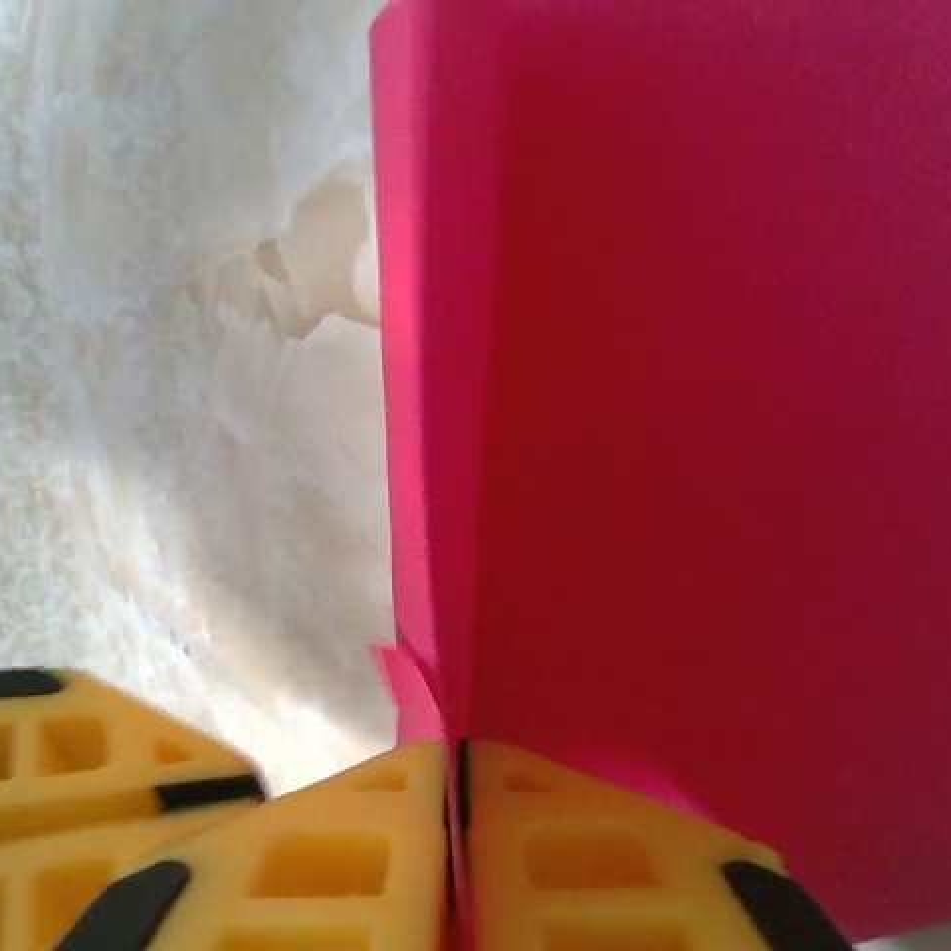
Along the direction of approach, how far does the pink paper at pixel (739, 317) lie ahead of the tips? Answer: Approx. 15 mm.
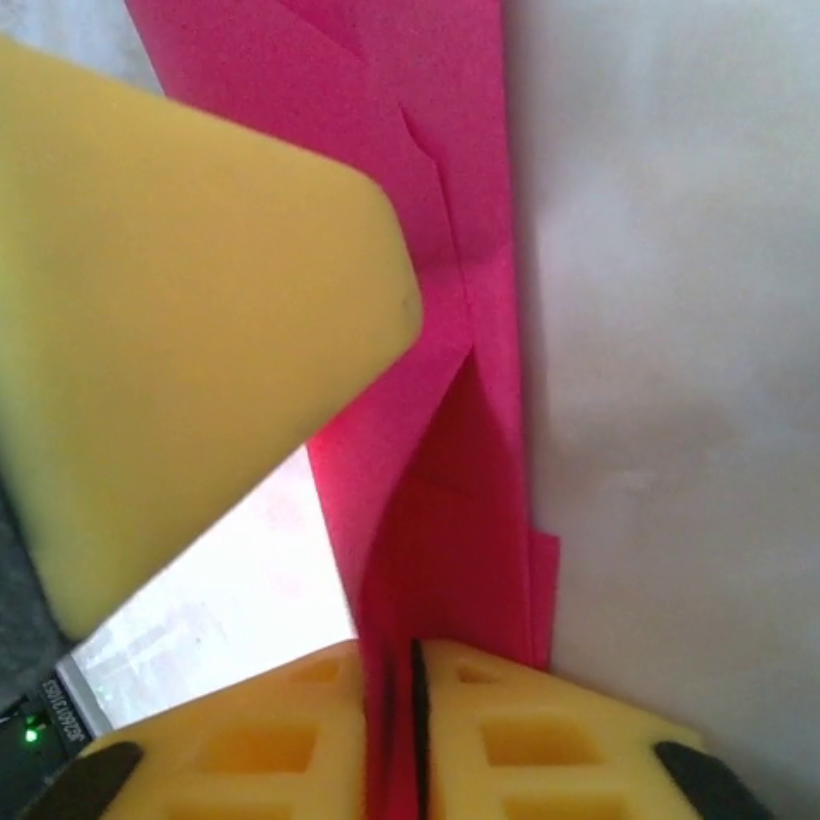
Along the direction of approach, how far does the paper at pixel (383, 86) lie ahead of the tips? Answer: Approx. 17 mm.
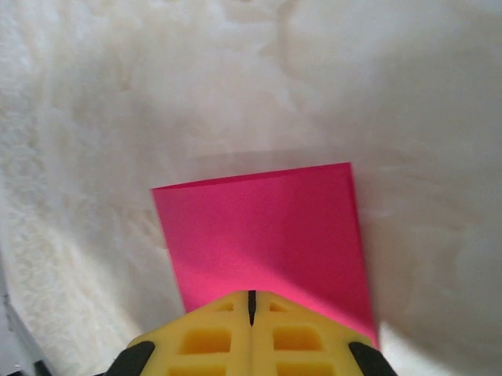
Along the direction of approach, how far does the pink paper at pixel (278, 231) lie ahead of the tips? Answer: Approx. 18 mm.
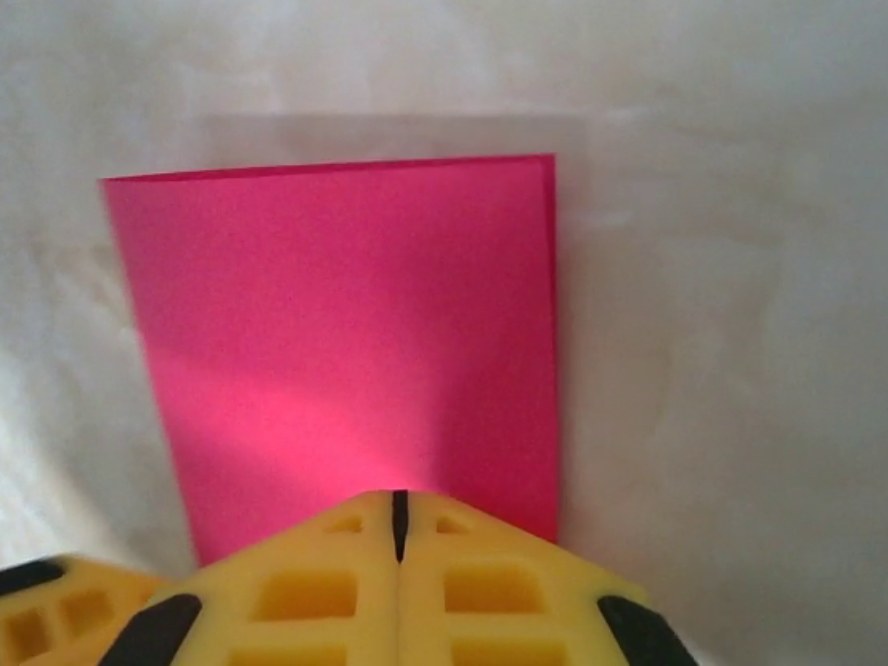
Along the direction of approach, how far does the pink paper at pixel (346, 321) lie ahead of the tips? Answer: Approx. 19 mm.
